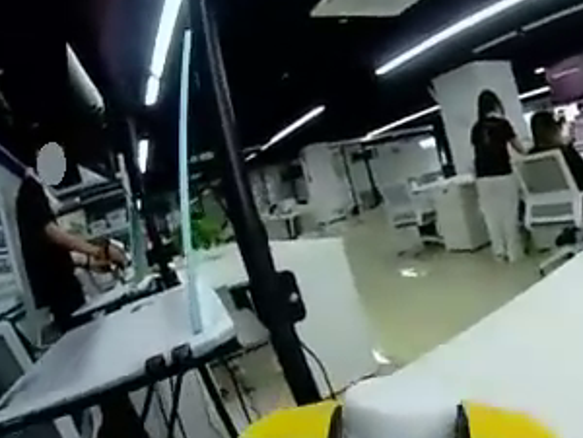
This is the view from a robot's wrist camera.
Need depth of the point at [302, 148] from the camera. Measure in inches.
201.8
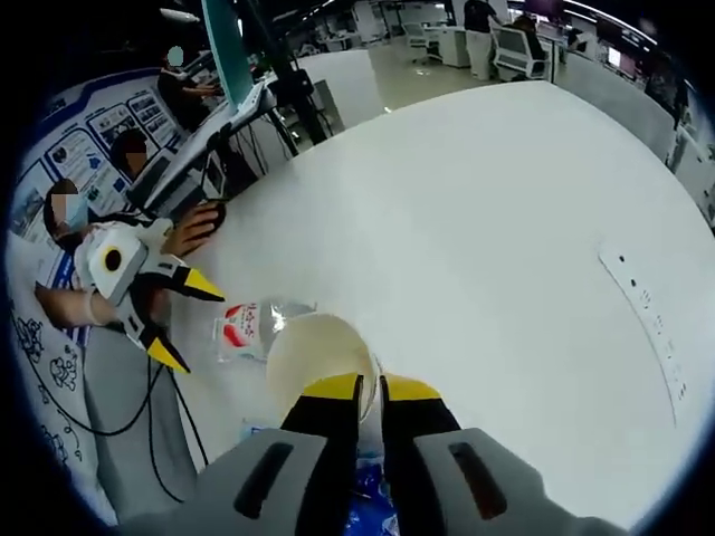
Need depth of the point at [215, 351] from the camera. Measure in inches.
9.5
